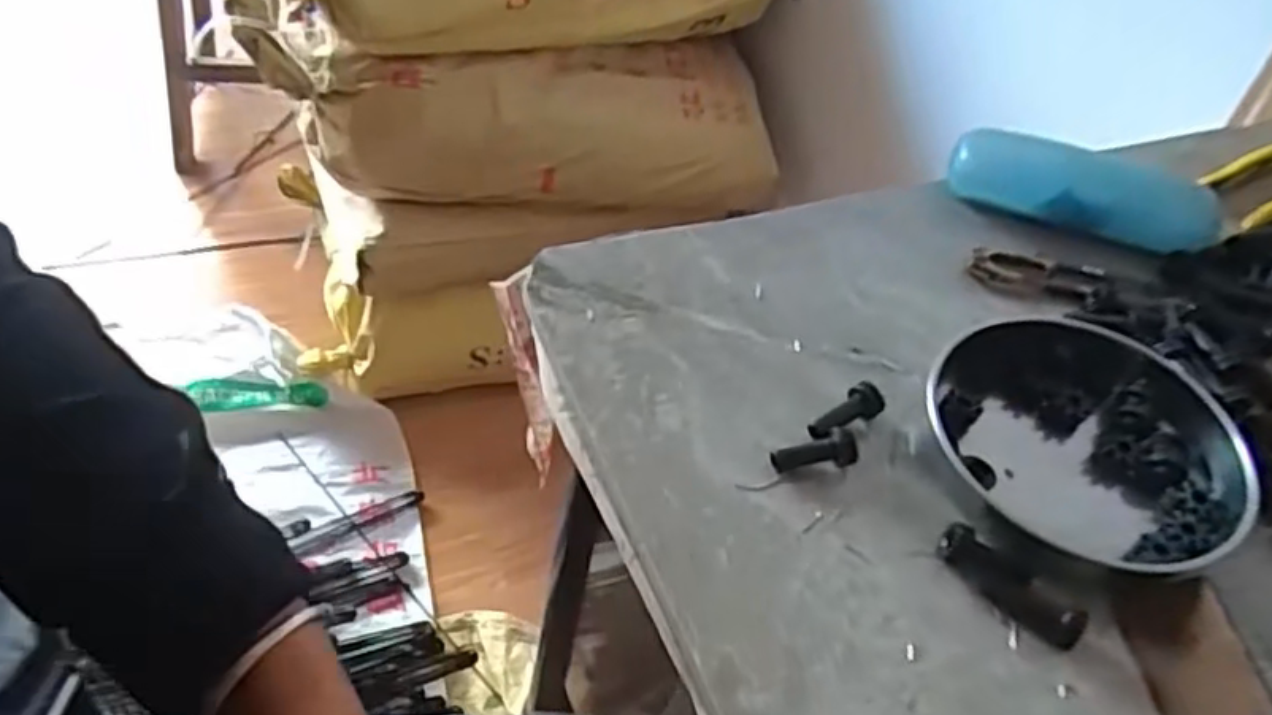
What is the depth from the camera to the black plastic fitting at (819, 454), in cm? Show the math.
Opposite edges: (768, 458), (858, 446)
Real span parallel to the image plane ≈ 4.2 cm
Apparent span = √((858 − 768)² + (458 − 446)²) = 91 px
Focal length ≈ 920 px
Depth = focal length × real span / apparent span = 920 × 4.2 / 91 = 42.5 cm
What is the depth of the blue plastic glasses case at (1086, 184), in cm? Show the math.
Opposite edges: (950, 155), (1223, 229)
Real span parallel to the image plane ≈ 16.7 cm
Apparent span = √((1223 − 950)² + (229 − 155)²) = 283 px
Depth = focal length × real span / apparent span = 920 × 16.7 / 283 = 54.3 cm
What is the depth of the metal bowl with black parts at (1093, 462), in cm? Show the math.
Opposite edges: (933, 367), (1253, 527)
Real span parallel to the image plane ≈ 16.7 cm
Apparent span = √((1253 − 933)² + (527 − 367)²) = 358 px
Depth = focal length × real span / apparent span = 920 × 16.7 / 358 = 42.9 cm
